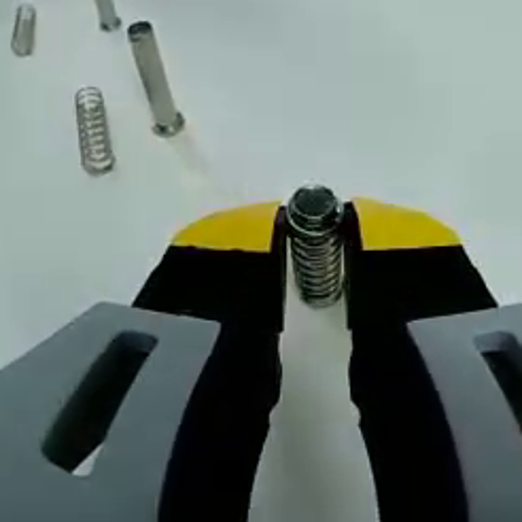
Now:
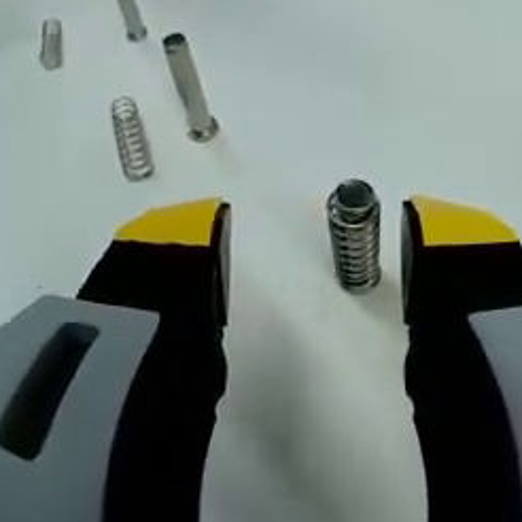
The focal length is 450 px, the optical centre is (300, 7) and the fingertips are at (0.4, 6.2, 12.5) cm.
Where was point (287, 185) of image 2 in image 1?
[253, 184]
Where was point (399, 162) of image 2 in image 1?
[371, 166]
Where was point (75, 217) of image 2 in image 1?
[32, 208]
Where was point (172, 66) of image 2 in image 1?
[137, 56]
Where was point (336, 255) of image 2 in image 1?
[295, 265]
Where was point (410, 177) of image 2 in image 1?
[374, 180]
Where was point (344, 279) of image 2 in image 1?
[304, 290]
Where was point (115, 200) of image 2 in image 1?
[76, 193]
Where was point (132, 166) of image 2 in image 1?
[92, 158]
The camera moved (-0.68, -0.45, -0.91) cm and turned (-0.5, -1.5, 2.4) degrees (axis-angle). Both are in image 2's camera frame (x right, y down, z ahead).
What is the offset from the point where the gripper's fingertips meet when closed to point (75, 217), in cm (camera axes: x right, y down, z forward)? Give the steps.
Same point in image 1: (32, 208)
Lens distortion: too large to triangulate
Depth: about 17.9 cm
Right of the camera: about -10.8 cm
Down from the camera: about 10.1 cm
From the fingertips = (right, down, depth) - fingertips = (-10.8, 10.1, 17.9) - (0.4, 6.2, 12.5) = (-11.2, 3.9, 5.4) cm
Between the fingers? no
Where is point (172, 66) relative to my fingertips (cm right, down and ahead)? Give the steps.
Same point in image 1: (137, 56)
Lens distortion: too large to triangulate
Depth: about 19.9 cm
Right of the camera: about -5.8 cm
Down from the camera: about 2.7 cm
From the fingertips = (right, down, depth) - fingertips = (-5.8, 2.7, 19.9) - (0.4, 6.2, 12.5) = (-6.2, -3.5, 7.4) cm
Between the fingers? no
